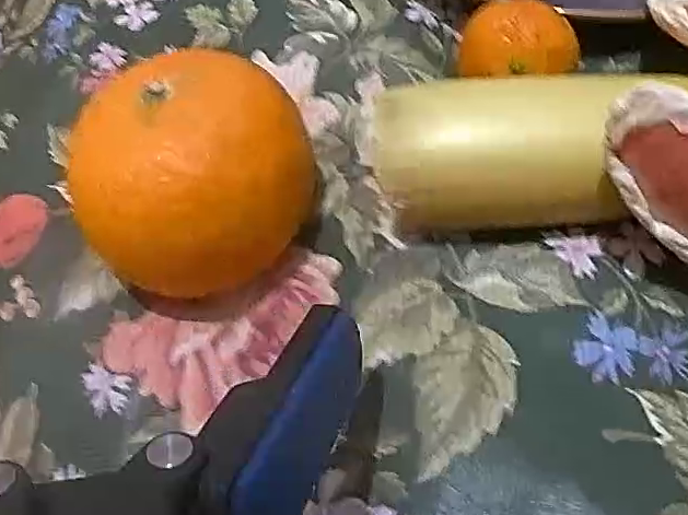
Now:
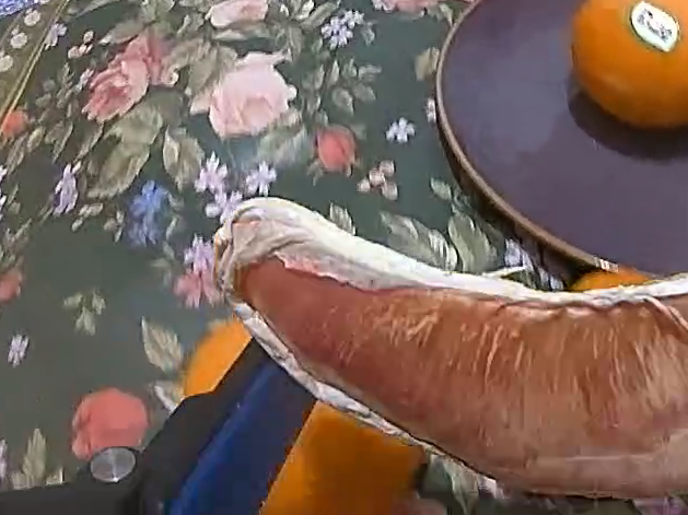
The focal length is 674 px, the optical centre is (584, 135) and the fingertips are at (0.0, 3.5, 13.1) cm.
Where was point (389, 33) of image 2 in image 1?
out of view
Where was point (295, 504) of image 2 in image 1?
[162, 244]
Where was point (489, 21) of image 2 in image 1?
out of view
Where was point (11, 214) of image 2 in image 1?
out of view
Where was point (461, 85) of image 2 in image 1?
out of view
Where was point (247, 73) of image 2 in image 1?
out of view
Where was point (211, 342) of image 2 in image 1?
[101, 113]
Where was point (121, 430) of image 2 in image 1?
[22, 231]
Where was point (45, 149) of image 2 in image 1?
out of view
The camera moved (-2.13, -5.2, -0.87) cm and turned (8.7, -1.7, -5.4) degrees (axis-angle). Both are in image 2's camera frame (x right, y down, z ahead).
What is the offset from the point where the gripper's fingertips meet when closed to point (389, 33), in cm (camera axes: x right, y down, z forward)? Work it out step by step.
Match in image 1: out of view, so can't triangulate
Depth by eye ≈ 29.0 cm
Right of the camera ≈ -8.7 cm
Down from the camera ≈ -4.6 cm
Offset = (right, down, depth) − fingertips = (-8.7, -4.6, 29.0) − (0.0, 3.5, 13.1) = (-8.7, -8.1, 15.9) cm
Would closing now pinch that exact spot? no
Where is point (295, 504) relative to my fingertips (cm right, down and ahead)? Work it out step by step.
Match in image 1: (162, 244)
Lens distortion: too large to triangulate
Depth by eye ≈ 12.8 cm
Right of the camera ≈ -6.7 cm
Down from the camera ≈ 8.5 cm
Offset = (right, down, depth) − fingertips = (-6.7, 8.5, 12.8) − (0.0, 3.5, 13.1) = (-6.7, 5.0, -0.3) cm
Would closing now pinch that exact spot? no
